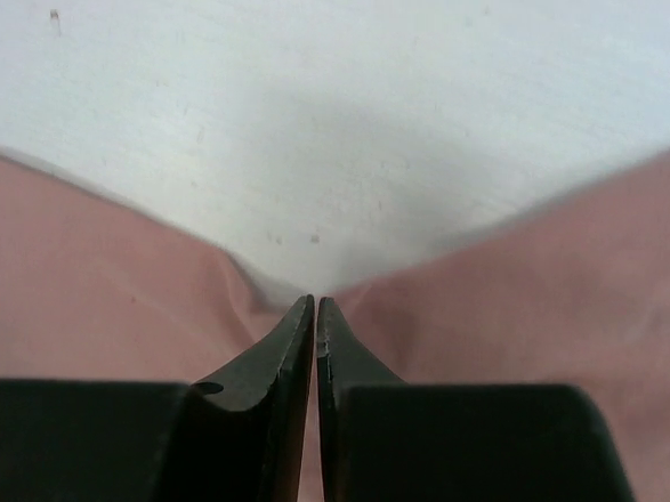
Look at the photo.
What is the Euclidean distance between the spot at pixel (538, 168) and the spot at pixel (380, 267) in centimetres? roughly 6.8 cm
If I'm looking through this camera, how far away is the spot at pixel (538, 168) in centimetres? About 16.0 cm.
The spot at pixel (324, 299) — depth in centimetres? 14.4 cm.
From this vantage point, how far off is the spot at pixel (380, 267) in centimetres? I'd say 17.4 cm.
Tell me the distance between the spot at pixel (621, 270) and the spot at pixel (324, 299). (Unit: centimetres) The distance is about 10.6 cm.
What distance is the spot at pixel (53, 209) from the camera at in centimetres? Roughly 20.4 cm.
How far away does the spot at pixel (621, 270) sit from the point where this was shot in centimetres? The camera is 15.7 cm from the spot at pixel (621, 270).
Say the depth of the spot at pixel (530, 17). (Unit: centimetres) The camera is 15.8 cm from the spot at pixel (530, 17).
